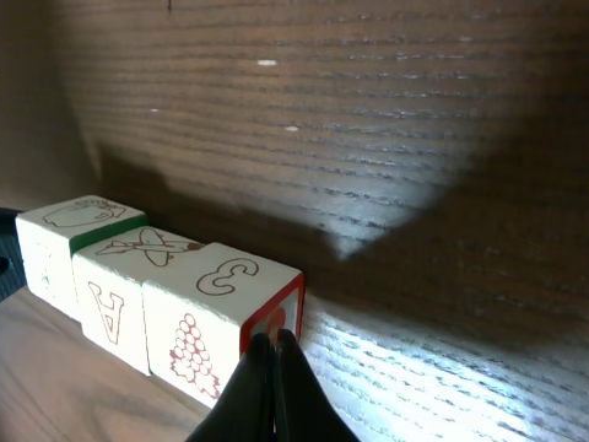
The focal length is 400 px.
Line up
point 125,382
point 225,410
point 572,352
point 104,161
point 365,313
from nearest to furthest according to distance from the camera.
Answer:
point 225,410
point 572,352
point 365,313
point 104,161
point 125,382

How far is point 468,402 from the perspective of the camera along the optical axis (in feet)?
0.31

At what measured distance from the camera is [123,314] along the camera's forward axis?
0.10 m

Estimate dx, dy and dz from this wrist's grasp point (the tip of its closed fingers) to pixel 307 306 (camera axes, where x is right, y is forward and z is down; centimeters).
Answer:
(1.1, 1.6, -1.1)

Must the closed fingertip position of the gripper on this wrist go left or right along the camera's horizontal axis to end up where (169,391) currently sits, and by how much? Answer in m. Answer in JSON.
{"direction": "left", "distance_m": 0.042}

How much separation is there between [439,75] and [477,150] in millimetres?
17

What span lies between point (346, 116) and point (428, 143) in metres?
0.02

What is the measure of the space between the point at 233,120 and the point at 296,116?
2.0cm

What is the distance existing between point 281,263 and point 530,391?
0.208 ft

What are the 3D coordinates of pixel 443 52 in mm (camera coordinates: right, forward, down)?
(29, 80, -33)

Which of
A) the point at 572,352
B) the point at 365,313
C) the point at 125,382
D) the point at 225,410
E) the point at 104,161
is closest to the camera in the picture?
the point at 225,410

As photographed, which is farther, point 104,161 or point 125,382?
point 125,382

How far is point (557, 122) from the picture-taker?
0.244 ft

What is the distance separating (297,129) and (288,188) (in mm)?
15

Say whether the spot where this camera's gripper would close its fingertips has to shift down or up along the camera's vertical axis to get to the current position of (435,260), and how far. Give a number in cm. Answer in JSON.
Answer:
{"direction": "up", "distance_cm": 2.6}

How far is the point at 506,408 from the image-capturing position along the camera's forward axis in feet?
0.30

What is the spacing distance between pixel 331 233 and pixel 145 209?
0.07 metres

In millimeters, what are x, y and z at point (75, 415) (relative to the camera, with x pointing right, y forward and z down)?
(-117, 202, 104)

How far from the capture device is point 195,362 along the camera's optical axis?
0.09 meters

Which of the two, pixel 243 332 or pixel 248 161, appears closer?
pixel 243 332

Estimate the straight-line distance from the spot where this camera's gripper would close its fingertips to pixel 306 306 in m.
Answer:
0.02

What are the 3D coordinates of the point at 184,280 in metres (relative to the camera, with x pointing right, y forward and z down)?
(-0.028, 0.098, 0.015)

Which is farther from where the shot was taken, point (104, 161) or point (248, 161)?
point (104, 161)

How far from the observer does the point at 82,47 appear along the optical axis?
133 millimetres

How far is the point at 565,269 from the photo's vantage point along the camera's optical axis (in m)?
0.08

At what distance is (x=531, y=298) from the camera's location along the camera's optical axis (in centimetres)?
8.3

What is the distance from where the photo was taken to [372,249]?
0.10 m
